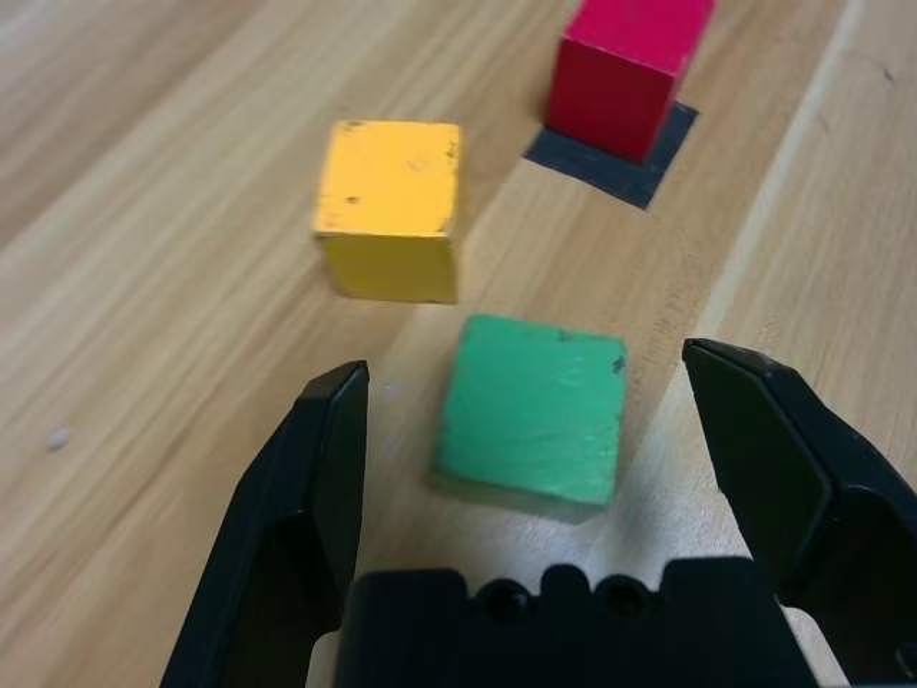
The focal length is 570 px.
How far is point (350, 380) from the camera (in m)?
0.11
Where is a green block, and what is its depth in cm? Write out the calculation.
Location: (536, 390)
Edge pixels: (449, 391), (619, 425)
Size in pixels = √((619 − 449)² + (425 − 391)²) = 173 px
Actual size ≈ 3.9 cm
Distance from the camera = focal length × actual size / size in pixels = 570 × 3.9 / 173 = 12.8 cm
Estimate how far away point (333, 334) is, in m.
0.18
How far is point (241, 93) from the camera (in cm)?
21.3
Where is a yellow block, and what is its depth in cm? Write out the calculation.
Location: (390, 182)
Edge pixels: (384, 298), (390, 122)
Size in pixels = √((390 − 384)² + (298 − 122)²) = 176 px
Actual size ≈ 5.2 cm
Distance from the camera = focal length × actual size / size in pixels = 570 × 5.2 / 176 = 16.8 cm
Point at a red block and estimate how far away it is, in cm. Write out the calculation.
Location: (625, 53)
Edge pixels: (563, 36), (679, 84)
Size in pixels = √((679 − 563)² + (84 − 36)²) = 126 px
Actual size ≈ 3.9 cm
Distance from the camera = focal length × actual size / size in pixels = 570 × 3.9 / 126 = 17.6 cm
